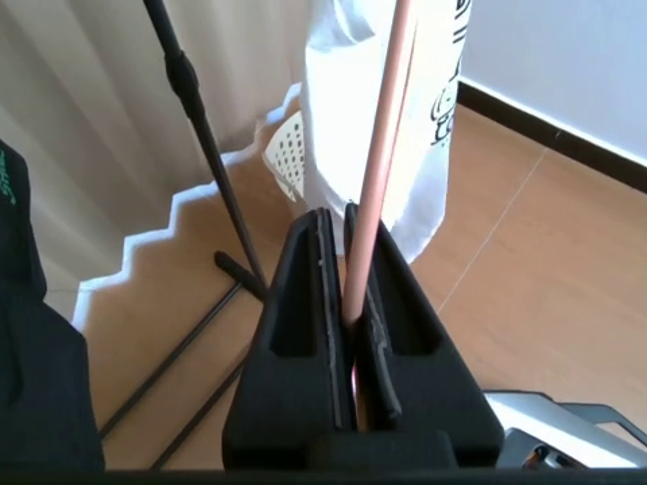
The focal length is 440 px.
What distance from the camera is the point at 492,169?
1.441 m

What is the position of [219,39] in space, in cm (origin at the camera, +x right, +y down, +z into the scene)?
(-27.0, -52.5, 112.8)

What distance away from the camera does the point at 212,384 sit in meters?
1.151

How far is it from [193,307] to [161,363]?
0.173m

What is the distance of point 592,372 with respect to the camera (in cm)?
113.7

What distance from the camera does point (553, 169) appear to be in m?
1.433

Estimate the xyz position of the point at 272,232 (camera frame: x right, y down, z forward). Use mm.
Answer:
(-157, -32, 1361)

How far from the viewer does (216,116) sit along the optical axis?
1.309 m

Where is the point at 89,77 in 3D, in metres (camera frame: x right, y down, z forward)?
(-0.493, -0.349, 0.906)

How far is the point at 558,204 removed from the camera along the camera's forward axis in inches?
53.94

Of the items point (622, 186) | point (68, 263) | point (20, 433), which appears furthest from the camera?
point (622, 186)

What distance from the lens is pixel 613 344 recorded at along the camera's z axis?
3.828 ft

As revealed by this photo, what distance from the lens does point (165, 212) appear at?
1370mm

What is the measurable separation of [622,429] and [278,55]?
1298mm

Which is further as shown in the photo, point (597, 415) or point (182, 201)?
point (182, 201)

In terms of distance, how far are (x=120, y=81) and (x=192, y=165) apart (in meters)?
0.391

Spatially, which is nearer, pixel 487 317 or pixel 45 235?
pixel 45 235

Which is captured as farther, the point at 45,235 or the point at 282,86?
the point at 282,86

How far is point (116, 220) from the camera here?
1.229m

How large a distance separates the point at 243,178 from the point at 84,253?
21.49 inches

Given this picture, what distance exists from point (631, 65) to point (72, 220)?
1436 millimetres

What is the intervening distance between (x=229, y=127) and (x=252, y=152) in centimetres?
14.4

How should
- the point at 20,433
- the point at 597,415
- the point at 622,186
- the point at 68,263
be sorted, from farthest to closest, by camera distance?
the point at 622,186 → the point at 68,263 → the point at 597,415 → the point at 20,433
